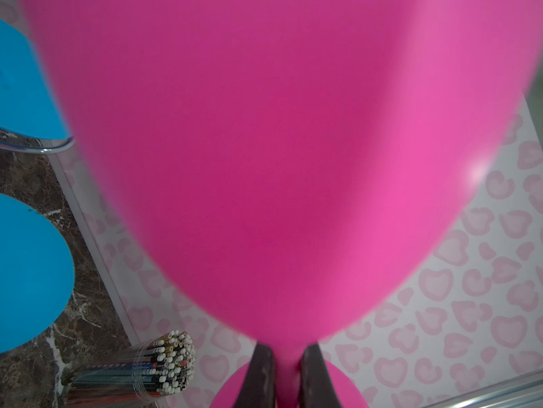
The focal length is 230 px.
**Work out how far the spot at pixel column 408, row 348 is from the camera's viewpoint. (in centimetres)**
48.2 centimetres

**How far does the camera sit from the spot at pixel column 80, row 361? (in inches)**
16.4 inches

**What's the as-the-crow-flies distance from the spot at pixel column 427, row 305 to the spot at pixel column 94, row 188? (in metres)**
0.772 metres

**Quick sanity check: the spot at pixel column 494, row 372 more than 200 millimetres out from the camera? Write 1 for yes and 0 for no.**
1

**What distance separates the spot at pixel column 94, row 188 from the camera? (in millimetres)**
537 millimetres

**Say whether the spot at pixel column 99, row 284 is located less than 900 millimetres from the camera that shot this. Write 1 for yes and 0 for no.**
1

